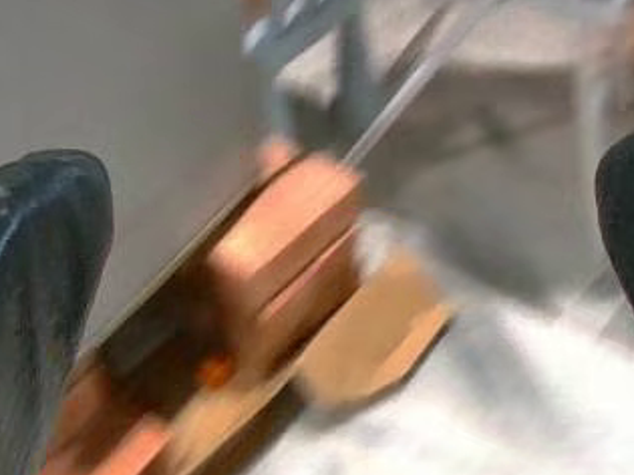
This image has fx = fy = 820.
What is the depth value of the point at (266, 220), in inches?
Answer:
I'd say 39.5 inches.
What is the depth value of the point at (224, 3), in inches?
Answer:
I'd say 33.5 inches.
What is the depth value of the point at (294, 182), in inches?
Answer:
I'd say 41.3 inches.
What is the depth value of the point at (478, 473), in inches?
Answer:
I'd say 38.6 inches.
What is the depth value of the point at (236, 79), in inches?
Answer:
I'd say 35.8 inches.
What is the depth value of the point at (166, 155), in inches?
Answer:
I'd say 33.4 inches.
